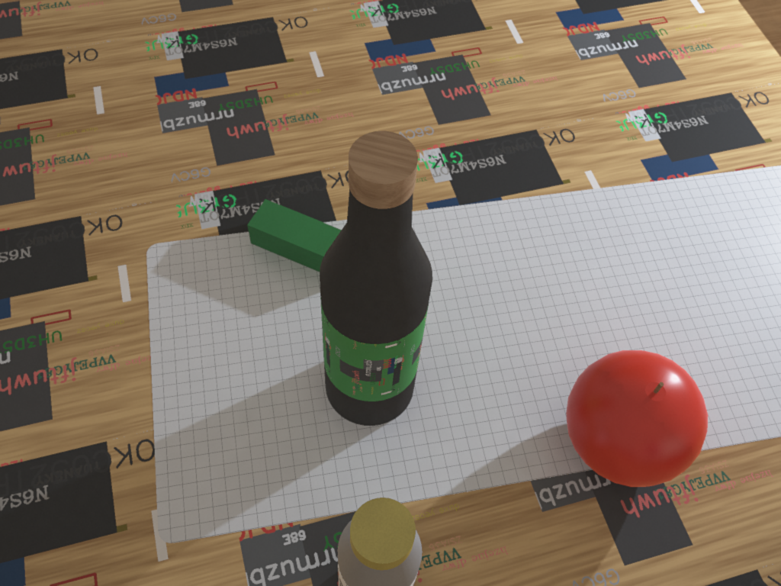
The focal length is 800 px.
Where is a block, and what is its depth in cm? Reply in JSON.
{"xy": [291, 234], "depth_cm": 57.6}
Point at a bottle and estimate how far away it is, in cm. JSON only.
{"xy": [379, 546], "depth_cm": 36.3}
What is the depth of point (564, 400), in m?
0.544
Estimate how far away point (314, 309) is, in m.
0.572
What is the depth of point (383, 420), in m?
0.523
